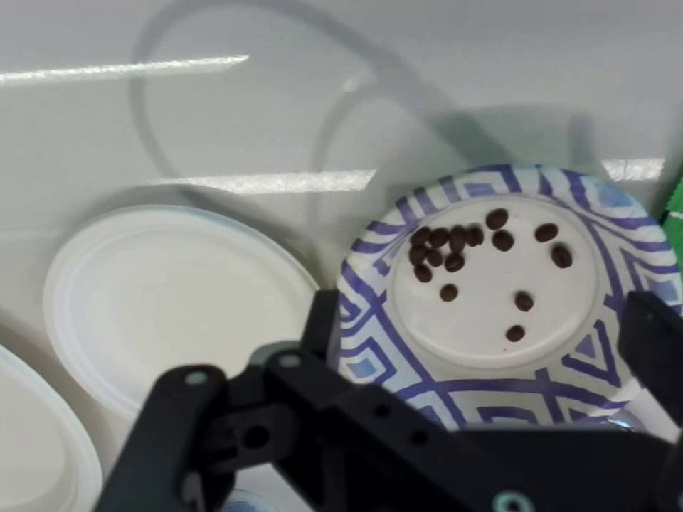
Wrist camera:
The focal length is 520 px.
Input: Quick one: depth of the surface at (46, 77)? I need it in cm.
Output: about 22.9 centimetres
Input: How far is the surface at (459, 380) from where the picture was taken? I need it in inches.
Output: about 10.6 inches
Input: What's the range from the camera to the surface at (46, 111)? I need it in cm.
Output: about 23.6 centimetres
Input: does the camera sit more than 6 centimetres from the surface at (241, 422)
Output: yep
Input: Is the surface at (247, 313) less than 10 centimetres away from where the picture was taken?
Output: nope
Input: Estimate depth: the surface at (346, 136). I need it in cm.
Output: about 22.4 centimetres
